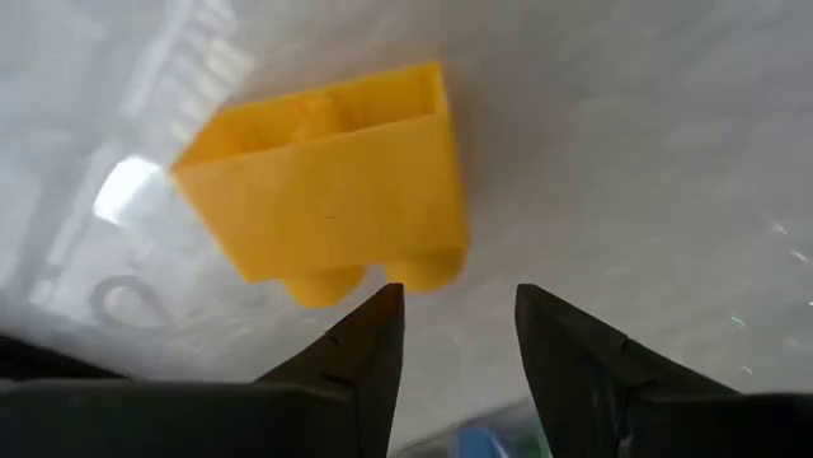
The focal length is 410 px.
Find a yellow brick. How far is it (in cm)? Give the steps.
Location: (328, 191)
Edge pixels: (204, 221), (460, 170)
Size in pixels = √((460 - 204)² + (221 - 170)²) = 261 px
True size ≈ 6.1 cm
Depth = focal length · true size / size in pixels = 410 · 6.1 / 261 = 9.6 cm
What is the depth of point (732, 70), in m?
0.109
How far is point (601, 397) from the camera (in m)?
0.064
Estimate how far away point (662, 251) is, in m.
0.153
